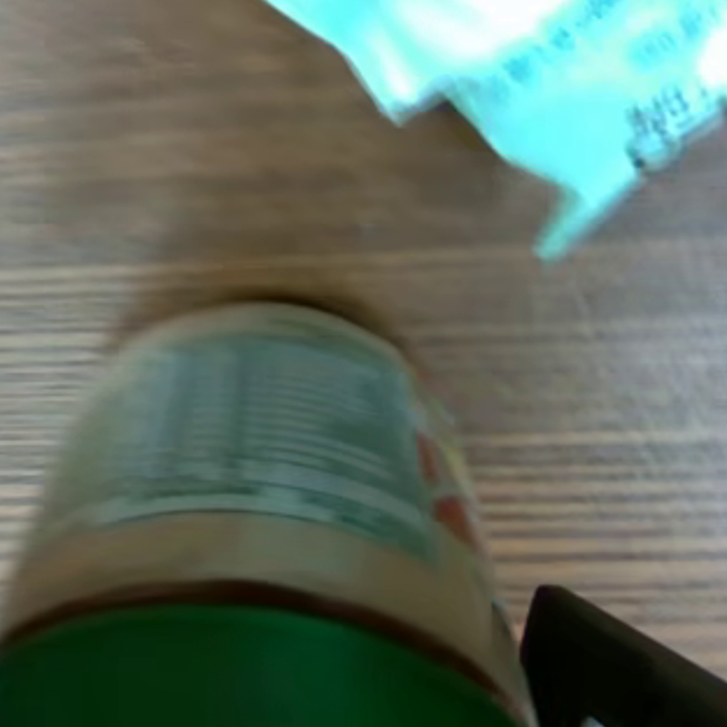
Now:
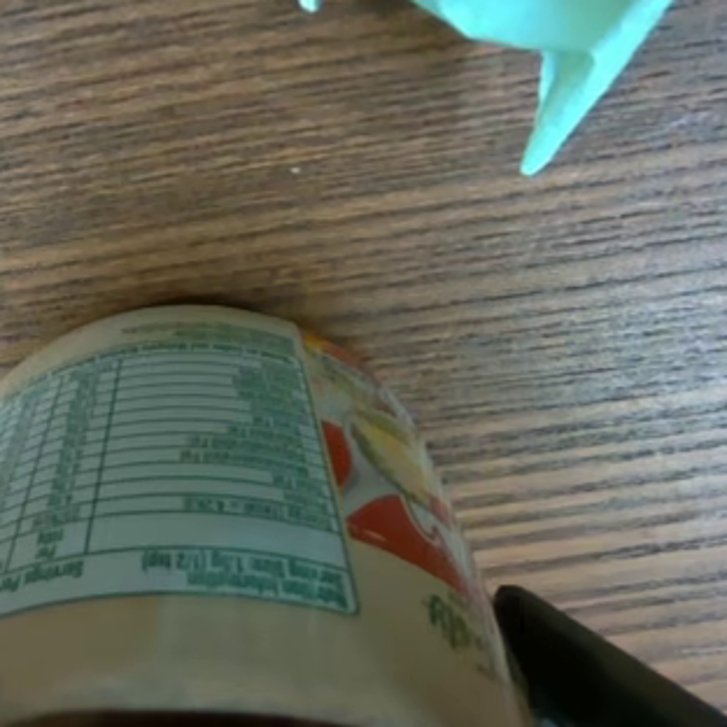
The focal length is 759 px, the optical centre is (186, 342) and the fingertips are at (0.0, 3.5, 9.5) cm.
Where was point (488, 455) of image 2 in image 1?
[497, 464]
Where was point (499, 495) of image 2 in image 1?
[503, 495]
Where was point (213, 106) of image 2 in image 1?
[307, 171]
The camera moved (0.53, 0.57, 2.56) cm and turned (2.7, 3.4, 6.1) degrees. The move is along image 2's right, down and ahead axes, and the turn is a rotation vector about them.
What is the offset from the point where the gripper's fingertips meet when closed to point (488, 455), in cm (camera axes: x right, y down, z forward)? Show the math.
Same point in image 1: (497, 464)
Lens distortion: small
With the camera's turn undone = (497, 464) rotated by (-2.7, -3.4, -6.1) degrees = (461, 467)
Shift in x = 461 - 488 = -27 px
Pixels from centre = 461 - 186 = 275 px
Depth = (focal length * move right - pixels from centre * move ahead) / shift = (759 * 0.53 - 275 * 2.56) / (-27) = (402.27 - 704) / (-27) = -301.73 / (-27) = 11.2 cm
Right of the camera = (x - centre x) * depth / focal length = (488 - 186) * 11.2 / 759 = 4.5 cm
Down from the camera = (y - centre y) * depth / focal length = (455 - 342) * 11.2 / 759 = 1.7 cm
From the fingertips = (right, down, depth) - fingertips = (4.5, 1.7, 11.2) - (0.0, 3.5, 9.5) = (4.5, -1.8, 1.7) cm
Between the fingers? no
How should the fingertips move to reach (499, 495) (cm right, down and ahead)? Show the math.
Same point in image 1: (503, 495)
Lens distortion: small
With the camera's turn undone = (503, 495) rotated by (-2.7, -3.4, -6.1) degrees = (470, 497)
Shift in x = 470 - 499 = -29 px
Pixels from centre = 470 - 186 = 284 px
Depth = (focal length * move right - pixels from centre * move ahead) / shift = (759 * 0.53 - 284 * 2.56) / (-29) = (402.27 - 727.04) / (-29) = -324.77 / (-29) = 11.2 cm
Right of the camera = (x - centre x) * depth / focal length = (499 - 186) * 11.2 / 759 = 4.6 cm
Down from the camera = (y - centre y) * depth / focal length = (495 - 342) * 11.2 / 759 = 2.3 cm
From the fingertips = (right, down, depth) - fingertips = (4.6, 2.3, 11.2) - (0.0, 3.5, 9.5) = (4.6, -1.2, 1.7) cm
Between the fingers? no
